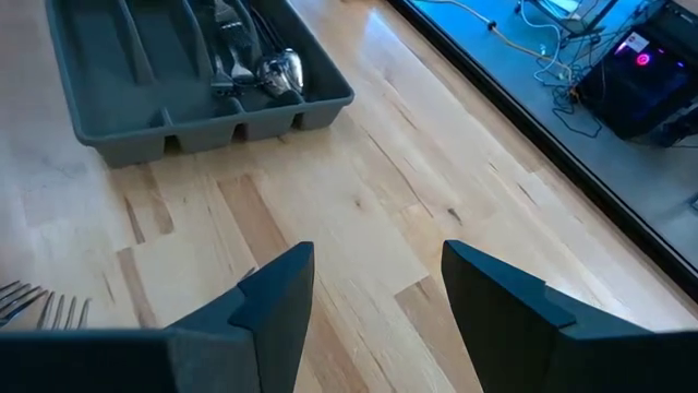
(1) If a vertical line through the gripper splits the frame and I delete the piece holding the fork near (20, 295), is it the right or left piece that gets deleted?
Solution: left
(2) Should someone behind the camera, looking the same way, grab the fork near (20, 295) with their right or left hand if they want to reach across their body?
Solution: right
